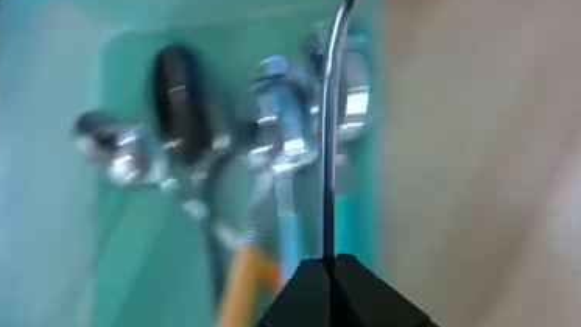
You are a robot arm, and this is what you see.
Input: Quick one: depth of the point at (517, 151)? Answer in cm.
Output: ~23.3 cm
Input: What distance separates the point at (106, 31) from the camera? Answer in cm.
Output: ~30.7 cm
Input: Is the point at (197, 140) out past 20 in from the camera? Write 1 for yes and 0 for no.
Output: 0
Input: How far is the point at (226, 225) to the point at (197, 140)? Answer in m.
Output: ~0.048 m
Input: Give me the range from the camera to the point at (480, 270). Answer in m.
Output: ~0.231 m
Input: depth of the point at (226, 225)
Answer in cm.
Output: ~27.0 cm
